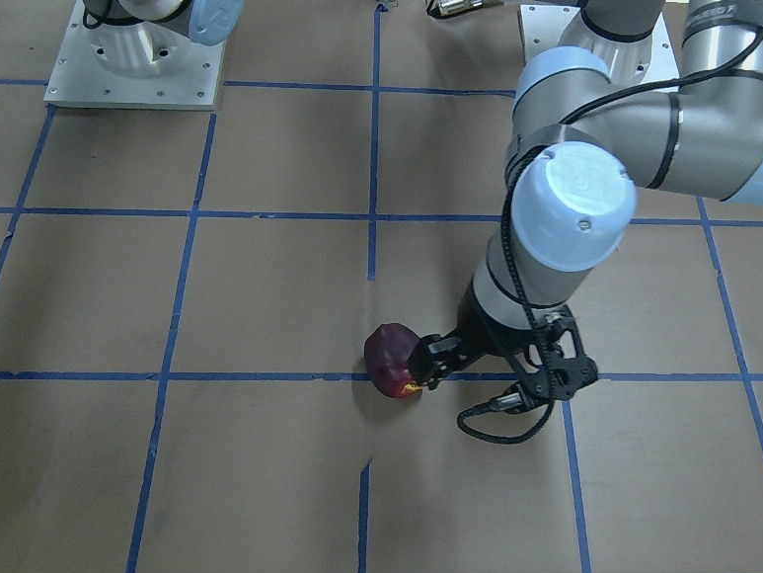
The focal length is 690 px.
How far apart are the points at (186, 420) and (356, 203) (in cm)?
37.1
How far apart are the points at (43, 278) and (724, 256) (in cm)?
92.1
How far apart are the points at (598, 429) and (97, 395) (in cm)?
60.6
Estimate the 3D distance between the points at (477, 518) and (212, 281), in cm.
45.2
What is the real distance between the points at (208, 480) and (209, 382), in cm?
11.9
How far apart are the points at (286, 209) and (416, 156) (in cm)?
20.9
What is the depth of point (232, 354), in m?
0.859
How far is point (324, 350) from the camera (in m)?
0.865
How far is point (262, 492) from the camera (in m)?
0.777
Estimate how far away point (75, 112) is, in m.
1.038
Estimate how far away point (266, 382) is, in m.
0.839
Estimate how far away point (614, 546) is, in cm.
76.8
